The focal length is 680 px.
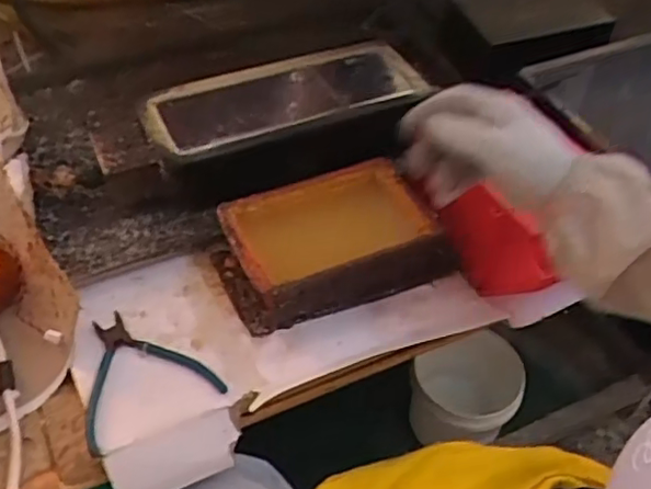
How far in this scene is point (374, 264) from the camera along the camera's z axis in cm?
65.8

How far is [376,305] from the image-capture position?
2.256 ft

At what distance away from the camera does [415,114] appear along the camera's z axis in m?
0.517

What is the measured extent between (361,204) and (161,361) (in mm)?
251

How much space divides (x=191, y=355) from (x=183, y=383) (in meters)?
0.038

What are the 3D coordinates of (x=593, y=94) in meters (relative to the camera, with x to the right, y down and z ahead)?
(0.321, -0.179, 0.812)

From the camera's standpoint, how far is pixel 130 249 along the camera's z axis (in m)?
0.738

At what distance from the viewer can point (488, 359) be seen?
118.8 cm

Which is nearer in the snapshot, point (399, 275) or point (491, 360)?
point (399, 275)

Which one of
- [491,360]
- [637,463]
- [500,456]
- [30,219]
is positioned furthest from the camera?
[491,360]

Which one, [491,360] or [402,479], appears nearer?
[402,479]

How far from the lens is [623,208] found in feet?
1.492

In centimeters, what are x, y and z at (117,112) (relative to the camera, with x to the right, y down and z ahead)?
(-27.3, -17.4, 89.3)

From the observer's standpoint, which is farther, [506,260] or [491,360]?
[491,360]

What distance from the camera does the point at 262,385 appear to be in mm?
620

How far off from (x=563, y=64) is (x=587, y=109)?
0.085 meters

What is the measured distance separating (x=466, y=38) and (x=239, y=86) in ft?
1.050

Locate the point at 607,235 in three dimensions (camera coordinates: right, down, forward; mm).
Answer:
(192, -6, 463)

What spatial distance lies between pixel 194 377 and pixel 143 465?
8.6 centimetres

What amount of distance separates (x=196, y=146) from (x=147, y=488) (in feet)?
1.134

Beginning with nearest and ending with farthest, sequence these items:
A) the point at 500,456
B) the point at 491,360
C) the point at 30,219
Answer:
1. the point at 500,456
2. the point at 30,219
3. the point at 491,360

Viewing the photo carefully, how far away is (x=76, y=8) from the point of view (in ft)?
3.495

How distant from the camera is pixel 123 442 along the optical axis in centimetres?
58.7
